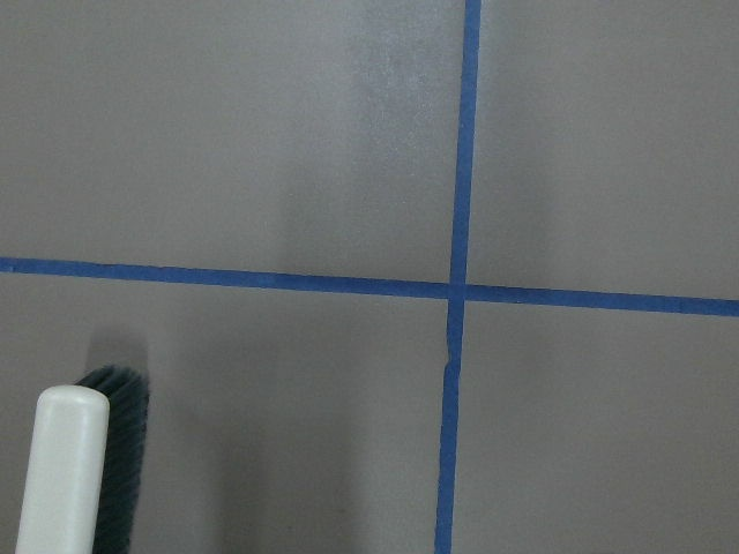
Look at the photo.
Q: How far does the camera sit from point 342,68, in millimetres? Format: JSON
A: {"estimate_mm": 345}
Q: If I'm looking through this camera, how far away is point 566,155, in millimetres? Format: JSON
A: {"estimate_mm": 334}
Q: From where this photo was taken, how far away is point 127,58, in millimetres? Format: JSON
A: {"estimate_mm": 352}
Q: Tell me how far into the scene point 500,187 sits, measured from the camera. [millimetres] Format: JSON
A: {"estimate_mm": 335}
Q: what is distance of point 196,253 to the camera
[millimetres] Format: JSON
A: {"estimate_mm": 341}
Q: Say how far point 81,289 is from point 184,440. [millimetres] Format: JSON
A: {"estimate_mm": 118}
